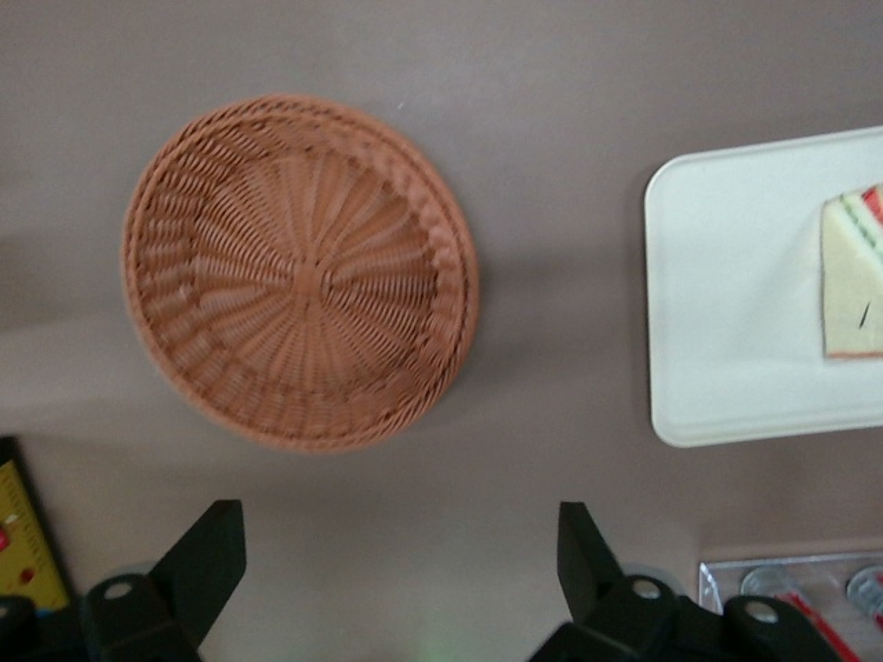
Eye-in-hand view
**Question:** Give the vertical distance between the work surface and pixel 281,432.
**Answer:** around 2.0 inches

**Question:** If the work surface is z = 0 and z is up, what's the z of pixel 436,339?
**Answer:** around 1.3 inches

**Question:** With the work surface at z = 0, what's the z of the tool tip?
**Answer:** around 13.2 inches

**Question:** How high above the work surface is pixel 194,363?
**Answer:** around 1.5 inches

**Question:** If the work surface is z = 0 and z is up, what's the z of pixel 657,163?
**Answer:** around 0.0 inches

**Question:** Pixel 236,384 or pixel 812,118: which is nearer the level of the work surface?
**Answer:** pixel 812,118

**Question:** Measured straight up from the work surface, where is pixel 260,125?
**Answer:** around 1.8 inches

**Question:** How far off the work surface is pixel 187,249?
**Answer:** around 0.7 inches

